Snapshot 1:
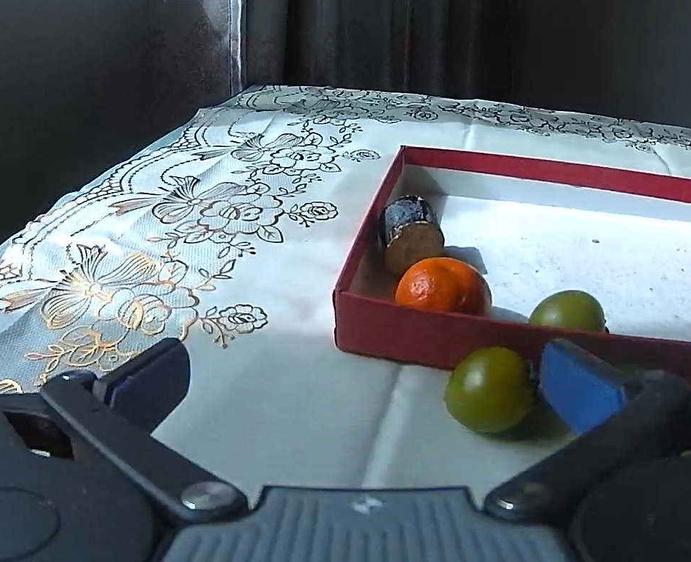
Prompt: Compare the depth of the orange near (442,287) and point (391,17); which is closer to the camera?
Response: The orange near (442,287) is nearer the lens.

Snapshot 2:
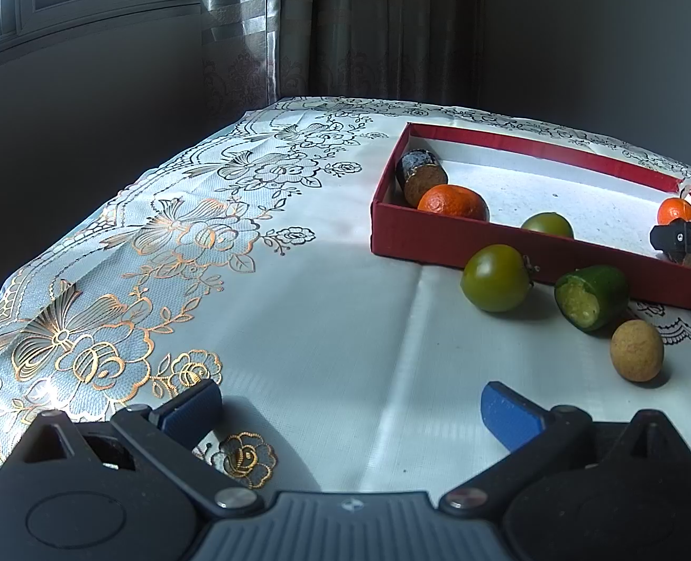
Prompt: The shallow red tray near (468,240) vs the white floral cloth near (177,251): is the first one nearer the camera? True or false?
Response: true

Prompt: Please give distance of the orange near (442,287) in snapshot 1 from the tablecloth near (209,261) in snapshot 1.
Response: About 14.4 centimetres, straight-line.

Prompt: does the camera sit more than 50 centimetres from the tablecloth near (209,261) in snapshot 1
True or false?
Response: false

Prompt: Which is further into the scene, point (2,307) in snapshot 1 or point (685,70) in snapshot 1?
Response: Point (685,70) in snapshot 1, I'd say.

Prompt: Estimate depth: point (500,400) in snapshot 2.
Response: Somewhere near 12.0 centimetres.

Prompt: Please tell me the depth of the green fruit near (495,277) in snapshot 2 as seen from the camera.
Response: Maybe 17.7 centimetres.

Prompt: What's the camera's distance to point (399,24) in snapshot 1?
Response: Somewhere near 82.3 centimetres.

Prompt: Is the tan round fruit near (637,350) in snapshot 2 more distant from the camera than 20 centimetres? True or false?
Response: false

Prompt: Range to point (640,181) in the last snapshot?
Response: Roughly 30.7 centimetres from the viewpoint.

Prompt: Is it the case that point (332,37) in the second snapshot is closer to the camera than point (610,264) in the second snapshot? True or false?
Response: false

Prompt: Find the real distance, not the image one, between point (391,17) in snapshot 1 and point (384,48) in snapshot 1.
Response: Estimated: 5.4 centimetres.

